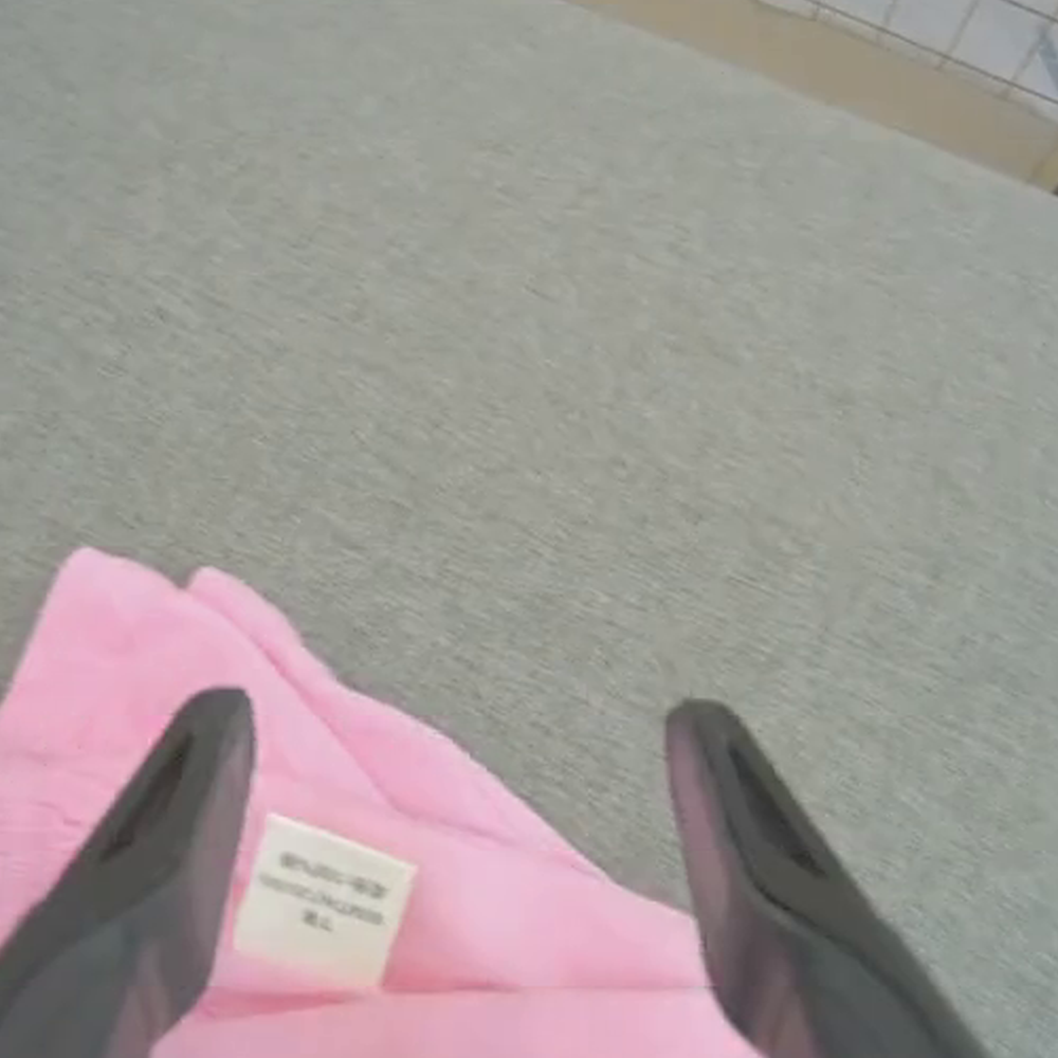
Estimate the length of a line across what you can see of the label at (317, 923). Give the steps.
Real size ≈ 2.3 cm
Opposite edges: (302, 970), (344, 839)
Apparent size = √((344 − 302)² + (970 − 839)²) = 138 px
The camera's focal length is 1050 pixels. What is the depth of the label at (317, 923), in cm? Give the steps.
Depth = focal length × real size ÷ apparent size = 1050 × 2.3 ÷ 138 = 17.5 cm
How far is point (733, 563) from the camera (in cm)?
23.7
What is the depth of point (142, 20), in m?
0.300
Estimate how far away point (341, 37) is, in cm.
30.1
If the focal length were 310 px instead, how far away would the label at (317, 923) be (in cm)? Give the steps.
Depth = focal length × real size ÷ apparent size = 310 × 2.3 ÷ 138 = 5.2 cm
